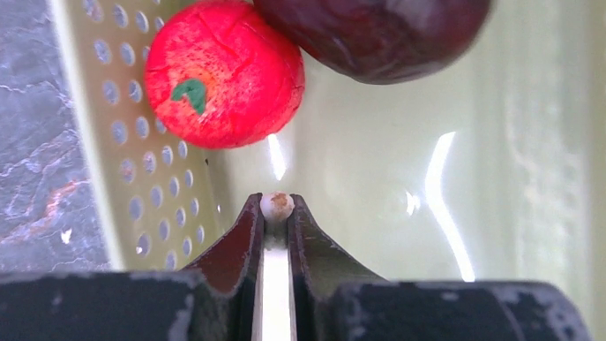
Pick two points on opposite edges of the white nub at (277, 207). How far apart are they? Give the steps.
True size: about 1.1 cm
Opposite edges: (260, 207), (294, 207)
Size in the image = 294 - 260 = 34 px
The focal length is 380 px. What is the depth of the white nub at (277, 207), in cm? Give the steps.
Depth = focal length * true size / size in the image = 380 * 1.1 / 34 = 12.3 cm
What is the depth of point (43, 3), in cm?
20.9
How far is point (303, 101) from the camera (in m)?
0.20
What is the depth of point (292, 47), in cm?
14.8
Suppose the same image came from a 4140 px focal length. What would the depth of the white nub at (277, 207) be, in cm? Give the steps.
Depth = focal length * true size / size in the image = 4140 * 1.1 / 34 = 133.9 cm
